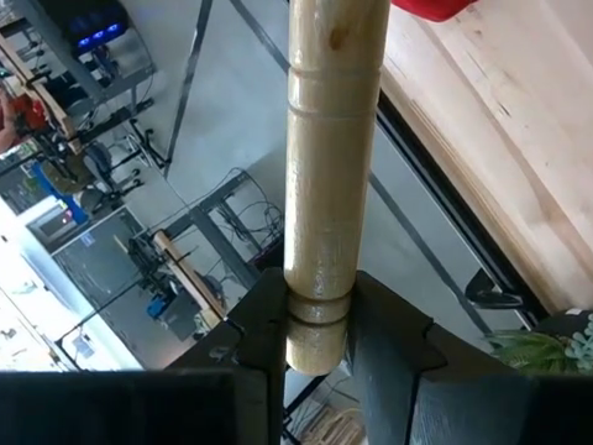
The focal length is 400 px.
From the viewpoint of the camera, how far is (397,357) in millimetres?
71

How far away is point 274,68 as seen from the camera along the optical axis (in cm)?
205.7

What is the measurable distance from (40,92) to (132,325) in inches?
92.92

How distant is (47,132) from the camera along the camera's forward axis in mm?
3186

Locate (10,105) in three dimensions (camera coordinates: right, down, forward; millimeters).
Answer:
(-2223, -906, 3024)

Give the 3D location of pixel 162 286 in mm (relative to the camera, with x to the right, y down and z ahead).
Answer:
(-1302, 619, 3837)

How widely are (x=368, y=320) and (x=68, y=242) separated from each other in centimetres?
463.7

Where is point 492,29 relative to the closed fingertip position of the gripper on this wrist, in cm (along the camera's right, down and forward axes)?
(15.5, -18.0, 22.4)

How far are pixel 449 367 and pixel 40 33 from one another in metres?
3.543

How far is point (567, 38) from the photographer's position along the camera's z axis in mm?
300

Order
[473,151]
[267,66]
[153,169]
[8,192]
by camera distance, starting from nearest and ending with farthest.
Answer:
1. [473,151]
2. [267,66]
3. [8,192]
4. [153,169]

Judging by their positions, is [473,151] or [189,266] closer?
[473,151]

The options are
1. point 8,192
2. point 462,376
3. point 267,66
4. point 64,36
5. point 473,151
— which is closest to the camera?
point 462,376

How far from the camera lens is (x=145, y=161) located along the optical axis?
4.591 meters

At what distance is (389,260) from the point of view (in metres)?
2.390

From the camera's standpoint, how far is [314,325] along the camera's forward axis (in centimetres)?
9.1

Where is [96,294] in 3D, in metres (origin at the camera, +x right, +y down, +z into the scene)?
(-2.076, 0.753, 4.078)

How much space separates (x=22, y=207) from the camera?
388.2 cm

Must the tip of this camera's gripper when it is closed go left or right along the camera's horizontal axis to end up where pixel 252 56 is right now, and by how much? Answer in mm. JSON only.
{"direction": "left", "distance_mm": 242}

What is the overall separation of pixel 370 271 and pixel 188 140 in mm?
2028

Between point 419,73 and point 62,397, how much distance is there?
1.435 ft

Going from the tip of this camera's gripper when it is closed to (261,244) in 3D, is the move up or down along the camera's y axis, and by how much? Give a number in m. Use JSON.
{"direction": "down", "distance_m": 0.150}

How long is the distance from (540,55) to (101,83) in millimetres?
3433

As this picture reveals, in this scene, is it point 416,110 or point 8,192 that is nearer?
point 416,110

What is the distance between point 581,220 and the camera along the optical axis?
0.381 metres

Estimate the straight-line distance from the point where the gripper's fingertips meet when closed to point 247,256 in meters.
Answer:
3.037

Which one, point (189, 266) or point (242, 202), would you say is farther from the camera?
point (242, 202)
